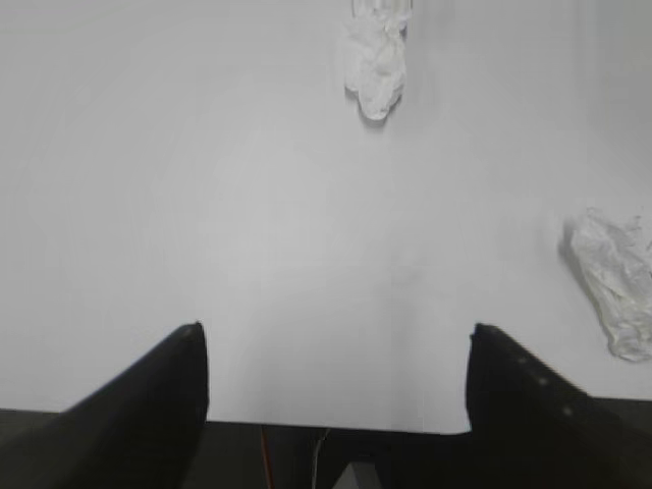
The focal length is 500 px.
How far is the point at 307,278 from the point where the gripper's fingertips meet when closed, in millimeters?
166

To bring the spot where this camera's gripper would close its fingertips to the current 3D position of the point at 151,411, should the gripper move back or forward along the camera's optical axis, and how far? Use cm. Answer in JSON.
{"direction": "back", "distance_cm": 3.3}

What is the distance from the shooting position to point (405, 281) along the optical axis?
0.948 feet

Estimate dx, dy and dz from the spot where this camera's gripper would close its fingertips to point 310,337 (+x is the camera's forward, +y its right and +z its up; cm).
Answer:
(15.9, -1.1, -3.0)

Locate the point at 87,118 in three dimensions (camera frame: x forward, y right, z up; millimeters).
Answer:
(295, -139, 64)

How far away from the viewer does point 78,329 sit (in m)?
0.27

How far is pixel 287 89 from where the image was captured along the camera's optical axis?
30.7 centimetres

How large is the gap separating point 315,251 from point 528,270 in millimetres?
125

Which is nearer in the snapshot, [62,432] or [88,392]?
[62,432]

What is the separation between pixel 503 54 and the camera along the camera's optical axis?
324 mm

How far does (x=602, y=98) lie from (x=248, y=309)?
258mm

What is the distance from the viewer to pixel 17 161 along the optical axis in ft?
0.94

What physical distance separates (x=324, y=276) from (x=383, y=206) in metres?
0.06

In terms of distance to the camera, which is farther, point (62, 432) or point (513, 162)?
point (513, 162)

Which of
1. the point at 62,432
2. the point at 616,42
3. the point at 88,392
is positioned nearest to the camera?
the point at 62,432

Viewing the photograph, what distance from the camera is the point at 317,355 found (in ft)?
0.91

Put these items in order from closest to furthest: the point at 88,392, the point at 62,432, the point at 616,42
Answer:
the point at 62,432, the point at 88,392, the point at 616,42

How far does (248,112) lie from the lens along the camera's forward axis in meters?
0.30

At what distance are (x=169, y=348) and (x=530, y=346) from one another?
9.38 inches

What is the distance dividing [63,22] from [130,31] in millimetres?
40

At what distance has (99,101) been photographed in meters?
0.30

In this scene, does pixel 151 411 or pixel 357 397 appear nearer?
pixel 151 411

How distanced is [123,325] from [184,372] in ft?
0.63

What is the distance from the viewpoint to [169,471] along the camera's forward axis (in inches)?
3.81

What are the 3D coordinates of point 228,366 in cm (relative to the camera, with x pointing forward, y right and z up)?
(27.3, -5.3, -7.5)

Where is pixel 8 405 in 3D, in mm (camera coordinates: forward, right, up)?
(263, -165, -93)

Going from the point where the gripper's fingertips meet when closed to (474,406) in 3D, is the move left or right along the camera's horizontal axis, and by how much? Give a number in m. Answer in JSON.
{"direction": "right", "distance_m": 0.031}
